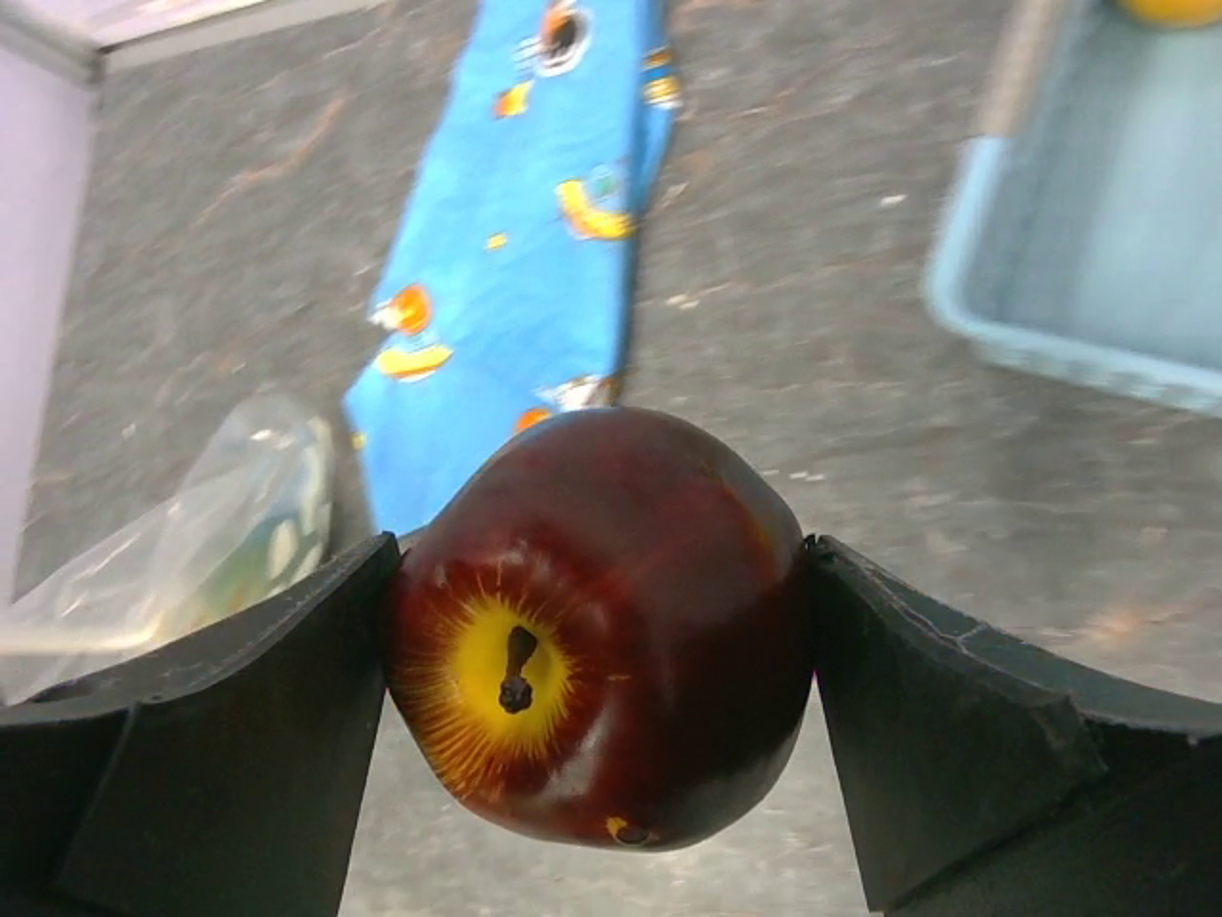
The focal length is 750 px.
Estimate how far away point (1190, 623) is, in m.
0.270
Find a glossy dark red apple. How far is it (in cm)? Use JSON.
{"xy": [611, 631], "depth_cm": 10.6}
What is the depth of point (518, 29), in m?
0.440
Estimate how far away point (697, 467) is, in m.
0.126
